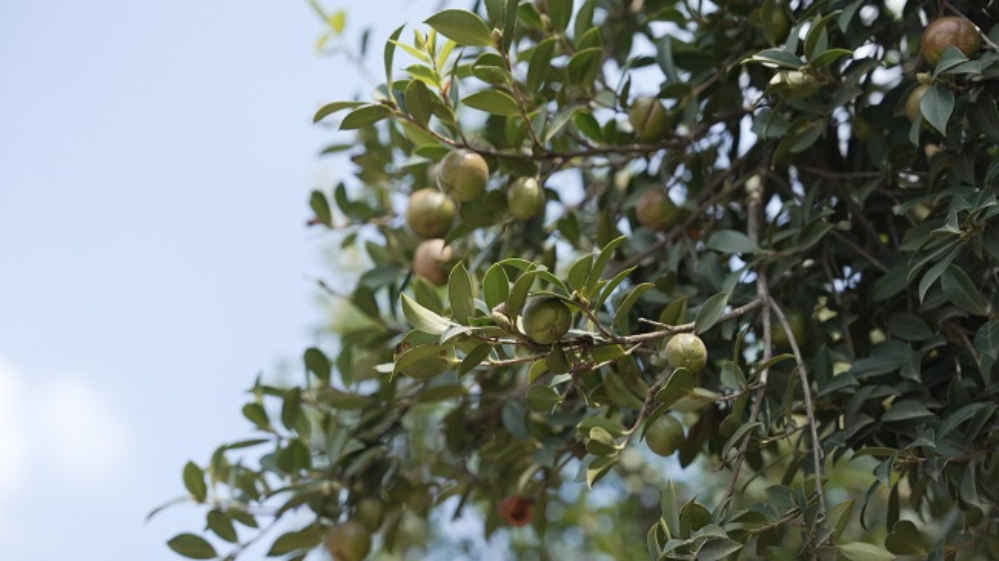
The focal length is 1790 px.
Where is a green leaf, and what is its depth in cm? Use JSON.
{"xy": [461, 26], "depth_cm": 129.0}
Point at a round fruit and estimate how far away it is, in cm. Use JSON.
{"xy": [950, 37], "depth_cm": 124.3}
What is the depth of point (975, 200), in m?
1.202
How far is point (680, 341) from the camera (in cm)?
122.4
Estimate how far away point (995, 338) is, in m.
1.192
